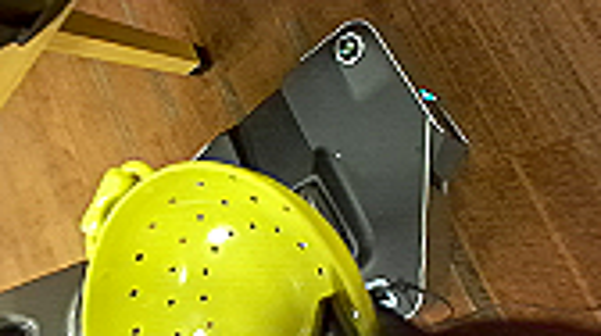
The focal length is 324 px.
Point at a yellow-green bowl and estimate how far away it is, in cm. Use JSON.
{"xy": [216, 259], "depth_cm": 16.8}
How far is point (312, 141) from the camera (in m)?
0.655
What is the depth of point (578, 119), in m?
0.679
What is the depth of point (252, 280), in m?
0.171
